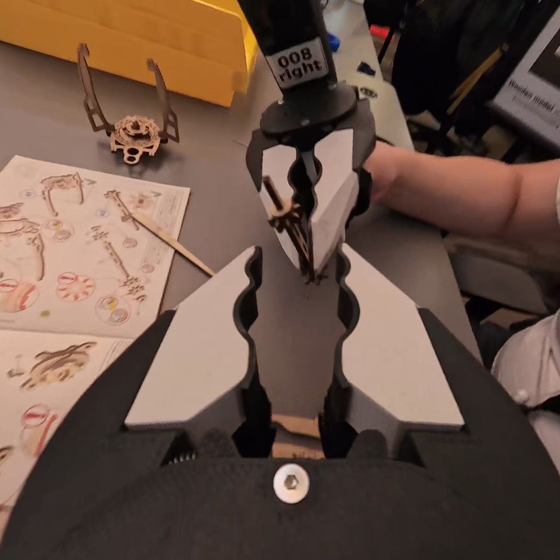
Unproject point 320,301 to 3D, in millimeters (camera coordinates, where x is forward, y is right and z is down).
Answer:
(263, 37, 19)

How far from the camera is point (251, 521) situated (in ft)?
0.155

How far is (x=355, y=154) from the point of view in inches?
7.06

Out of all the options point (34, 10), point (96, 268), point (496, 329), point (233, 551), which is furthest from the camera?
point (496, 329)

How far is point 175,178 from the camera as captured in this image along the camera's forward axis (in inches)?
11.88

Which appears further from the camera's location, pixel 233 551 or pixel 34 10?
pixel 34 10

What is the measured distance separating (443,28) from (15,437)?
161.6cm

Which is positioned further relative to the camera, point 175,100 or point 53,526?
point 175,100

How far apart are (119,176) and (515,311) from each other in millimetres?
602

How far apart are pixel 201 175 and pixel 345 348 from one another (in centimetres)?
28.2

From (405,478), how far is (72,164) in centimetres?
33.7

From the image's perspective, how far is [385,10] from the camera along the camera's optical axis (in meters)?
1.546

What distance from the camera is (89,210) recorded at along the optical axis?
0.849 ft

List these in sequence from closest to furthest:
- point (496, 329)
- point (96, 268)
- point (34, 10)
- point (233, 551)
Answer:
point (233, 551), point (96, 268), point (34, 10), point (496, 329)

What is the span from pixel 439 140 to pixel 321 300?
1.747m

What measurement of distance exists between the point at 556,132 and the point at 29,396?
2.669 ft

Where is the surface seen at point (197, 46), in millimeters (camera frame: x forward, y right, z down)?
(329, -88, -254)

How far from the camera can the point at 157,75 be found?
252 millimetres

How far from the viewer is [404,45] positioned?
1.235 metres

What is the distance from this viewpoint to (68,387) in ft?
0.575

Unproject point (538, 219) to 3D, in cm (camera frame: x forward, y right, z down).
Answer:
(32.7, 30.3, -7.1)

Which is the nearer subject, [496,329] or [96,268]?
[96,268]

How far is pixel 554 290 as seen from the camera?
143.5 cm
